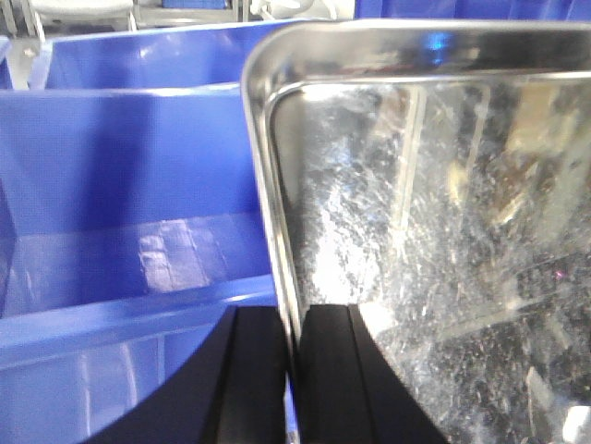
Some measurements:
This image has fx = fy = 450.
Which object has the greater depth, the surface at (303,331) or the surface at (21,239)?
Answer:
surface at (21,239)
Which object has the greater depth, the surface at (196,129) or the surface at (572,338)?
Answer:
surface at (196,129)
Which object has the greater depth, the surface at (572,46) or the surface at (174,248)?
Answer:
surface at (174,248)
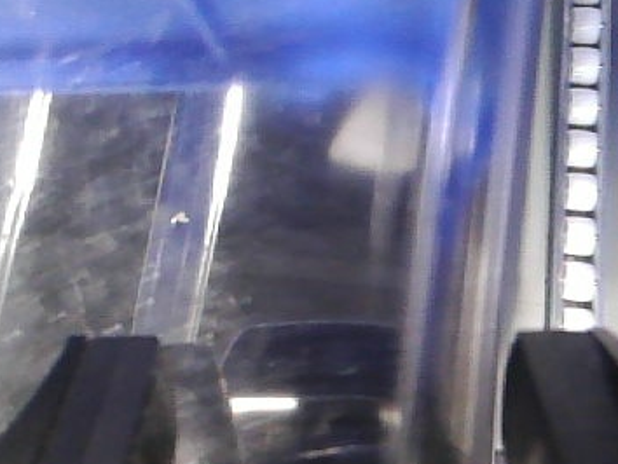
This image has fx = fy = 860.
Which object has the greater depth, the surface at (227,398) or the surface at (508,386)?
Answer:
surface at (227,398)
